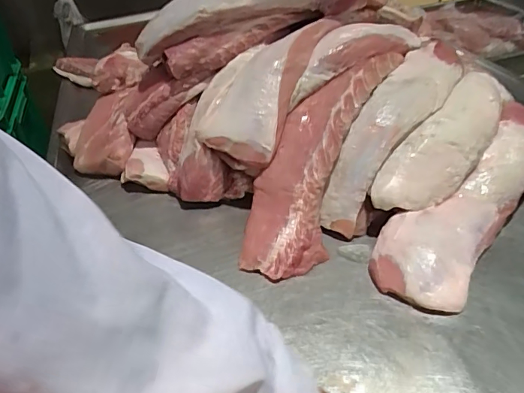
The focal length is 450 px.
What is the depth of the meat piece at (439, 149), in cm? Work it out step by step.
Edge pixels: (499, 83), (379, 209)
Actual size: about 29.9 cm
Apparent size = sqrt((499 - 379)^2 + (209 - 83)^2) = 174 px
Depth = focal length * actual size / apparent size = 450 * 29.9 / 174 = 77.3 cm
